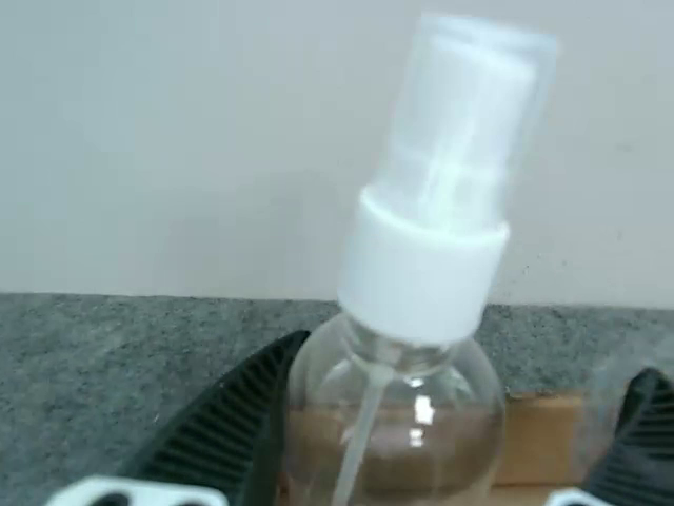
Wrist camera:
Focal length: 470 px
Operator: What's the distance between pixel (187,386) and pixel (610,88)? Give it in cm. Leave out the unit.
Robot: 21.0
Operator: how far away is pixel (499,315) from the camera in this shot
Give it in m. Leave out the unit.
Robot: 0.239
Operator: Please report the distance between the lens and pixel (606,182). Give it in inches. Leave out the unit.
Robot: 8.2
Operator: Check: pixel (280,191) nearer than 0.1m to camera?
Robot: No
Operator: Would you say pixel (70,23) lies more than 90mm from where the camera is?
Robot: Yes
